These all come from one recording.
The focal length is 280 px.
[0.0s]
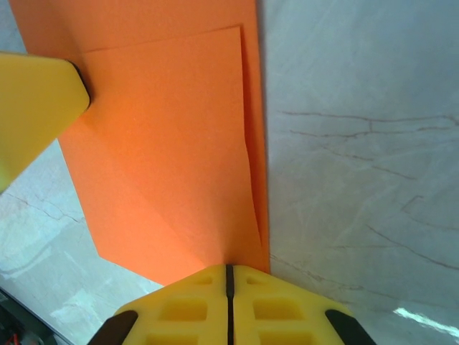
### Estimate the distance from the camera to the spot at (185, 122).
7.7 cm

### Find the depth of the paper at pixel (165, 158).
8.8 cm

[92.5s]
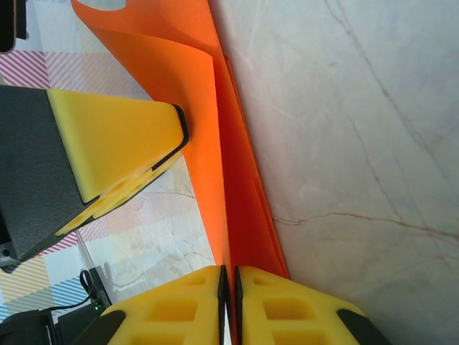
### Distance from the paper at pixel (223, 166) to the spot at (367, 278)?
5.3 cm

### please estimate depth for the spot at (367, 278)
6.3 cm

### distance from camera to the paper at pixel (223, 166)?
9.5 cm

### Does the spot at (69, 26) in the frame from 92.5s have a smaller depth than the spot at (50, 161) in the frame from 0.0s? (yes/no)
no

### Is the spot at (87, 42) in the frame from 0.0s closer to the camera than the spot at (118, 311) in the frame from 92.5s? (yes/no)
no

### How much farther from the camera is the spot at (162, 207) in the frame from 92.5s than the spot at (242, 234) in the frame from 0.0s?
7.8 cm

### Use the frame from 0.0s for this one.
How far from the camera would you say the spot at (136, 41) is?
7.5 cm

